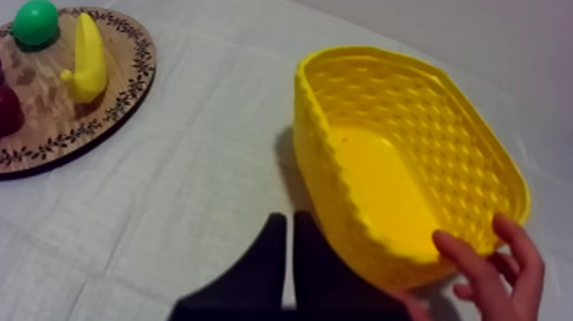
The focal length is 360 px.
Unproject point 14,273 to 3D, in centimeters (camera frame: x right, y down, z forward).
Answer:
(-21.2, 8.7, 20.5)

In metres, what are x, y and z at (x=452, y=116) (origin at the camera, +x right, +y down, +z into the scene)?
(0.171, -0.046, 0.337)

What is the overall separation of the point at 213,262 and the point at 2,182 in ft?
0.696

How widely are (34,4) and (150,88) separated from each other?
0.208 metres

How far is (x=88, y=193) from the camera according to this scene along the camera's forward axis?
0.269 meters

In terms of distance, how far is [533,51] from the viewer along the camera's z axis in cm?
52.7

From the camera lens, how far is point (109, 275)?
9.12 inches

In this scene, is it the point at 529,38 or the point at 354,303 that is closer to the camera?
the point at 354,303

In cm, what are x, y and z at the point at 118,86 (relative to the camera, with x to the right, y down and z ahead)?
(-18.2, -7.9, 34.6)

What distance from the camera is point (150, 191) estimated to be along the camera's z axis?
0.288 meters

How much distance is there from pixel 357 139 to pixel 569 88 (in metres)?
0.539

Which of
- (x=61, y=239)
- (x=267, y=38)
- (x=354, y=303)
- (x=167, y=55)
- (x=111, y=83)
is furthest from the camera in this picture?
(x=267, y=38)

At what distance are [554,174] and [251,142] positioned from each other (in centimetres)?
50.0

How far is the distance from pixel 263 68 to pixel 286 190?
7.32 inches

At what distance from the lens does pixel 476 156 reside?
30.8cm

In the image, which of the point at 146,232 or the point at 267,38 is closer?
the point at 146,232

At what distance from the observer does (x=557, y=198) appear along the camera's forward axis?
1.421 ft

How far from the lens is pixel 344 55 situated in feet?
1.078

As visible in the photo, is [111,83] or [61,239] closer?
[61,239]

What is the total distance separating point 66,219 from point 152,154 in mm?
102

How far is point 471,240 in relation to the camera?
29.1cm

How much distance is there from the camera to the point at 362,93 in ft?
1.212

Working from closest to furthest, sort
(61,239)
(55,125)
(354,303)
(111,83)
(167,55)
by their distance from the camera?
(354,303)
(61,239)
(55,125)
(111,83)
(167,55)
